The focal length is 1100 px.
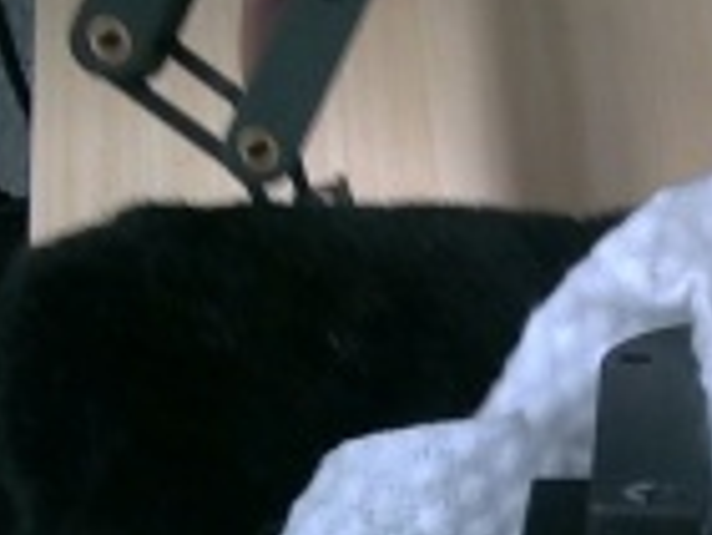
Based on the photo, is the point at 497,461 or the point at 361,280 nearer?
the point at 497,461

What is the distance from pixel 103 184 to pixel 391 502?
0.22 metres

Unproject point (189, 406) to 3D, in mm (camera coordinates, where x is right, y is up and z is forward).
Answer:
(-20, -18, 145)

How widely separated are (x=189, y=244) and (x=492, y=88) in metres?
0.16

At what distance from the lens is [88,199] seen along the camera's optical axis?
30.9cm

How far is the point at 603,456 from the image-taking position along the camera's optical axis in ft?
0.27

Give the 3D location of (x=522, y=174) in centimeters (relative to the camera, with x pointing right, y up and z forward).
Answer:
(4.2, 2.4, 27.9)

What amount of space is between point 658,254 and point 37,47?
252 millimetres

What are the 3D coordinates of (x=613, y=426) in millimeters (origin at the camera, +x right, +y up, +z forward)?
(21, -13, 86)

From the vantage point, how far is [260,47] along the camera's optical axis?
0.575 ft

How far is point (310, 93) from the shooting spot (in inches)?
6.25

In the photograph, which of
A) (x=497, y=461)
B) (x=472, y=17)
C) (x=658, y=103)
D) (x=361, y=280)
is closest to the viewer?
(x=497, y=461)

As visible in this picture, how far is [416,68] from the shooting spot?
0.30m

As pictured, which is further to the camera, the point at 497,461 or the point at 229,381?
the point at 229,381

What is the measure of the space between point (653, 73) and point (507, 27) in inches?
1.65

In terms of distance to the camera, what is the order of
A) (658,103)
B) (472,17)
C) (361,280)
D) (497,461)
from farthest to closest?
(472,17)
(658,103)
(361,280)
(497,461)

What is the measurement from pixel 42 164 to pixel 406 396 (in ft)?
0.65

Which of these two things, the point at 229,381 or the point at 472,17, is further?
the point at 472,17

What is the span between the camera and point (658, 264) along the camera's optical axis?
0.11 metres

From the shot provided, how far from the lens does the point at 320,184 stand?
0.29 metres

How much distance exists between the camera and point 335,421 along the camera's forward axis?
0.469 feet

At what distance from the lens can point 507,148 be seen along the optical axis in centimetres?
28.3
